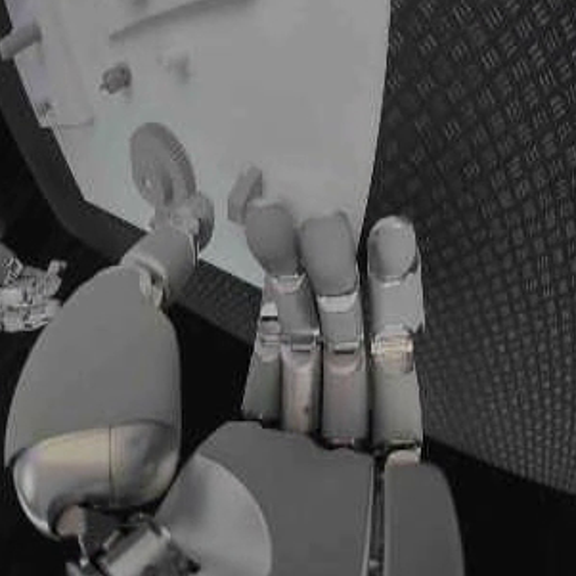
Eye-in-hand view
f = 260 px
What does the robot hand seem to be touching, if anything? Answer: Its thumb seems to be touching or almost touching a round, disc-like part.
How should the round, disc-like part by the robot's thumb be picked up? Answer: Pinch it gently by its outer rim between the thumb and a fingertip.
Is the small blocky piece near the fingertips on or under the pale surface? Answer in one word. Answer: On
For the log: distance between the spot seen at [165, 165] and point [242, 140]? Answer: ~5.9 cm.
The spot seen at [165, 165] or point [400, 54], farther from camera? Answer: The spot seen at [165, 165].
